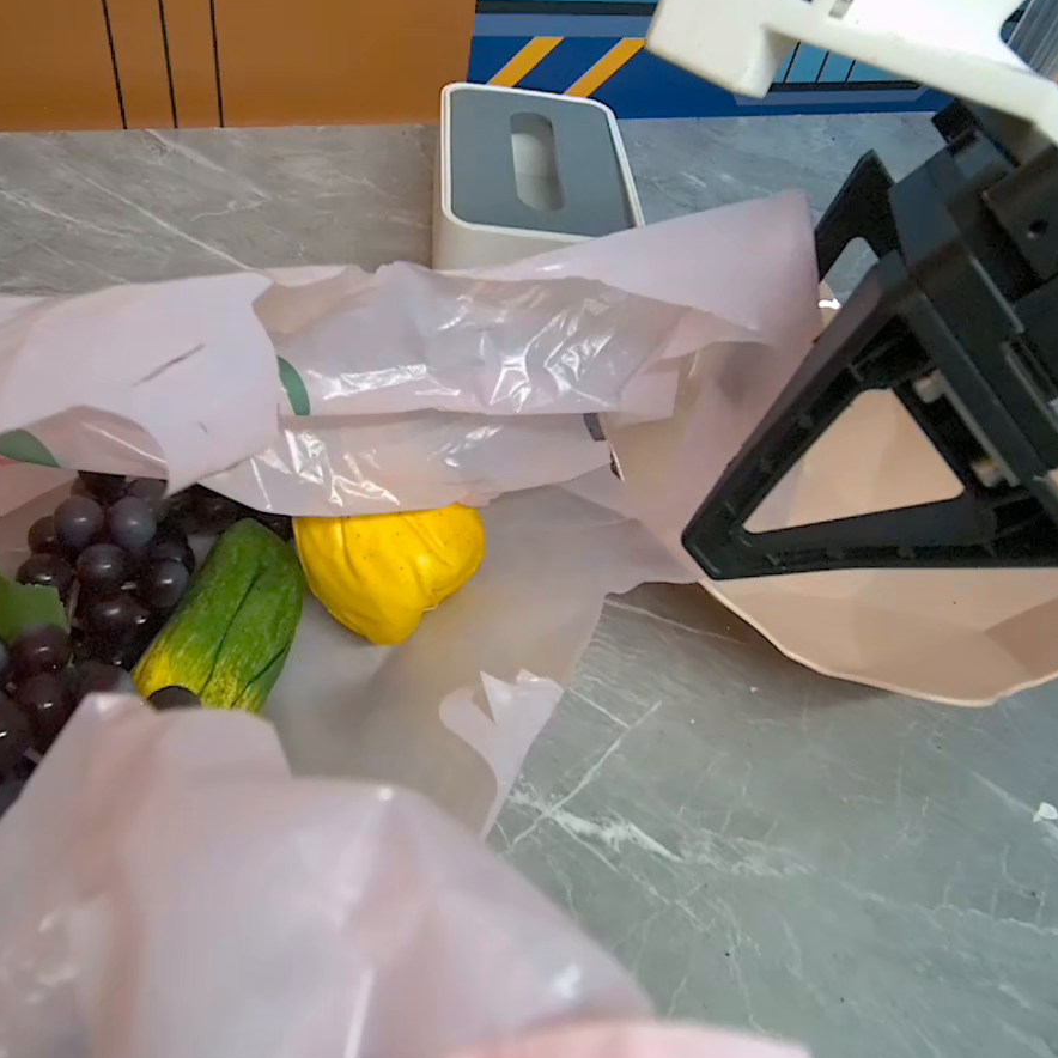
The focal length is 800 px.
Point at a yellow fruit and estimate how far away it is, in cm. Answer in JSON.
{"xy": [390, 572], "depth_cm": 29.8}
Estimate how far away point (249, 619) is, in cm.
29.0
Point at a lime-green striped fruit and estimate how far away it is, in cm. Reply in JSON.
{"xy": [220, 620], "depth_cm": 28.6}
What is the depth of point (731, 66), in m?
0.177
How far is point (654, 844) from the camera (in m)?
0.315
